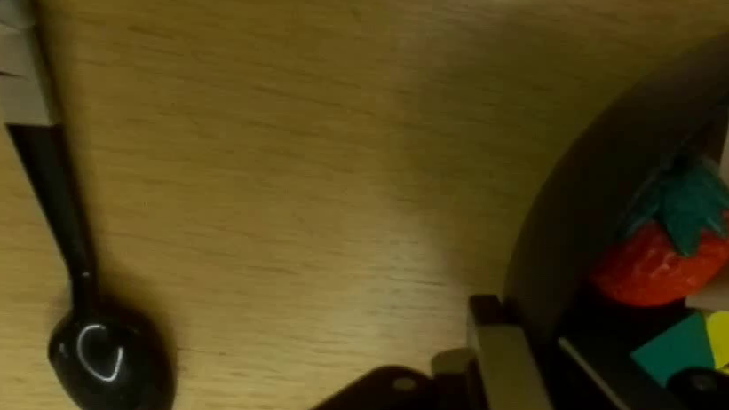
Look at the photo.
Determine whether the spot at (515,27) or the spot at (160,402) is closer to the camera. The spot at (515,27)
Can you measure the spot at (110,101) to the spot at (532,155), in millimeters? A rough figure will do. 125 millimeters
distance from the spot at (658,401) to the spot at (515,27), in millimeters? A rough figure will do. 121 millimeters
Distance of the spot at (287,383) from the lens, in millimeters? A rough figure will do. 228 millimeters
Are the camera and the spot at (532,155) separated by more than 400 millimeters? True or false? False
how far away is the spot at (110,101) from the camera in this shot
Answer in millimeters. A rough figure will do. 188 millimeters
Determine the distance from the spot at (160,402) to the spot at (481,325). Answer in millimeters. A rough figure will do. 135 millimeters
